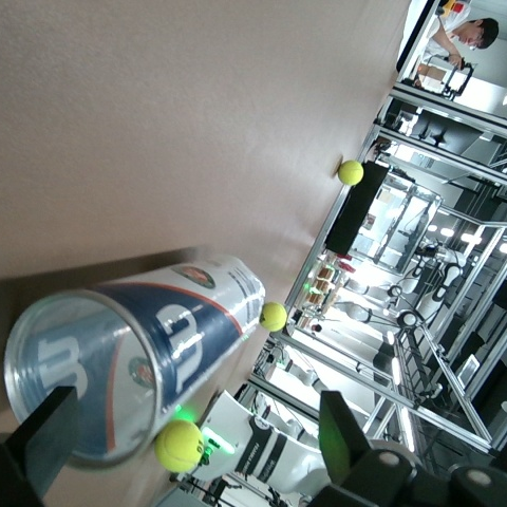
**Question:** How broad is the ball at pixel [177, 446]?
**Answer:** ~6.6 centimetres

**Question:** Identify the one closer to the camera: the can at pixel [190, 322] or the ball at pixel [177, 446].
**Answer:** the can

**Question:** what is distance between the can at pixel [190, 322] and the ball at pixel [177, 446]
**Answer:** ~40.9 centimetres

